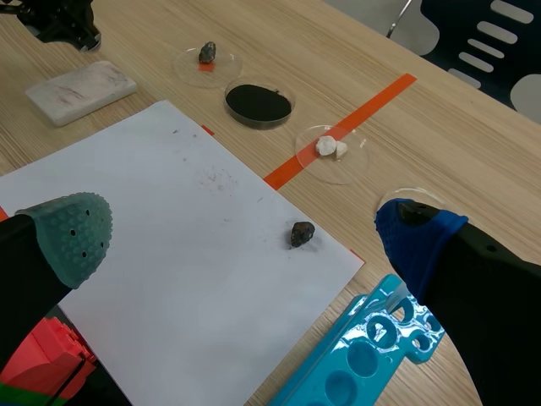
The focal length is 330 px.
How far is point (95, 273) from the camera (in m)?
0.270
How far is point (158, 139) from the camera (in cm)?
35.9
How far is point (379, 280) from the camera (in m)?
0.302
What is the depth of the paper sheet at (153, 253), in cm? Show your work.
Actual span ≈ 21.1 cm
Edge pixels: (83, 336), (235, 157)
Span in the image = √((235 - 83)² + (336 - 157)²) = 235 px
Depth = focal length × actual span / span in the image = 330 × 21.1 / 235 = 29.6 cm
